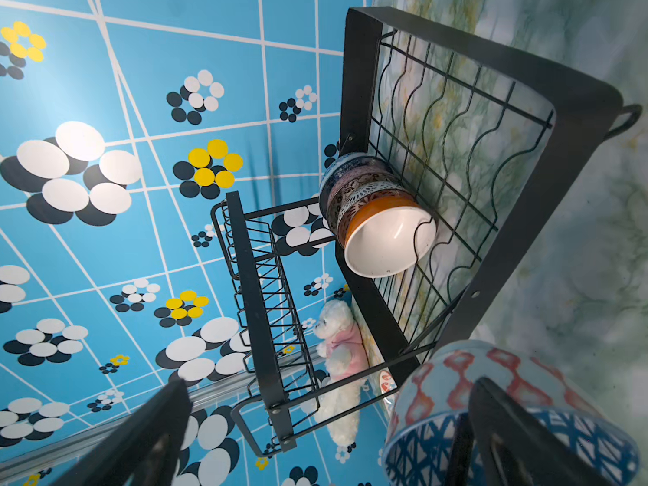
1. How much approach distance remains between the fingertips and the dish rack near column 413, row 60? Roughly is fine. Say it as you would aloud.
Three hundred twenty-three millimetres
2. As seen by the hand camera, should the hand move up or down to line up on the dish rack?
Up
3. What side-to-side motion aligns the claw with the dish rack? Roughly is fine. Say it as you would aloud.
Right by one hundred four millimetres
